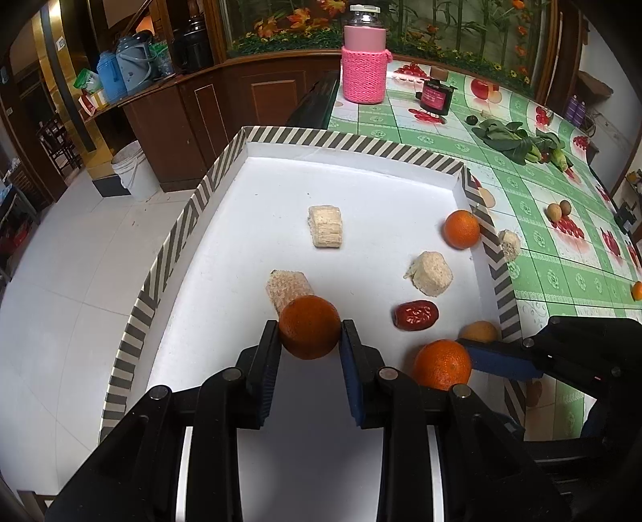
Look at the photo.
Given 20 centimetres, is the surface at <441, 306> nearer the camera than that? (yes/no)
Yes.
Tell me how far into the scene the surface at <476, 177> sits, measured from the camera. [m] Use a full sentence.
Along the camera's viewing axis, the surface at <476, 177> is 0.239 metres out.
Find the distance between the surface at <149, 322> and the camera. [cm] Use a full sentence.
Looking through the camera, the surface at <149, 322> is about 11.8 centimetres away.
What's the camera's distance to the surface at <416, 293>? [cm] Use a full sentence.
The camera sees the surface at <416, 293> at a depth of 15.6 centimetres.
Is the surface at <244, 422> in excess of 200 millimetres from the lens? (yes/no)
No.
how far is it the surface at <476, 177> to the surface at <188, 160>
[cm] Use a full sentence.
A straight line from the surface at <476, 177> to the surface at <188, 160> would be 142.2 centimetres long.
